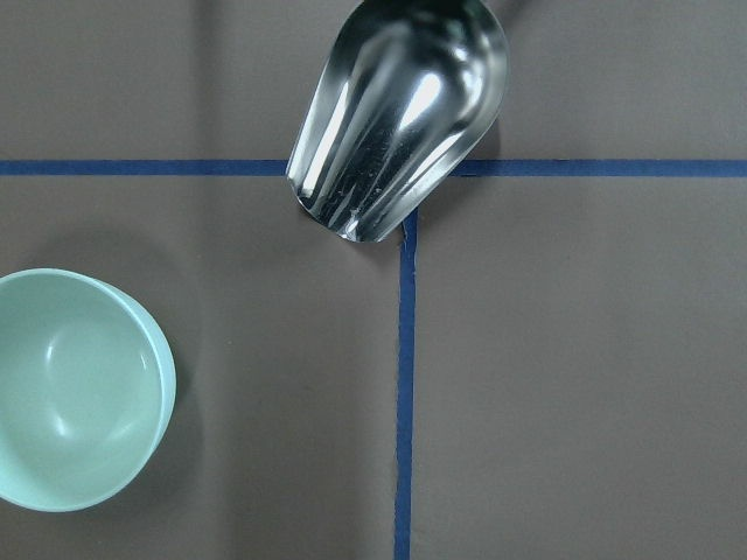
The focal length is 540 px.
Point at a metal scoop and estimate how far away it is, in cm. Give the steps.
Position in the image: (397, 117)
Endpoints: (319, 82), (475, 144)
Size in pixels = √((475 - 319)² + (144 - 82)²) = 168 px
Physical size ≈ 9.4 cm
Depth = focal length × physical size / size in pixels = 540 × 9.4 / 168 = 30.2 cm
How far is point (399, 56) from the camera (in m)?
0.303
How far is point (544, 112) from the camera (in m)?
0.322
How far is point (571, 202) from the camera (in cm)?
32.2
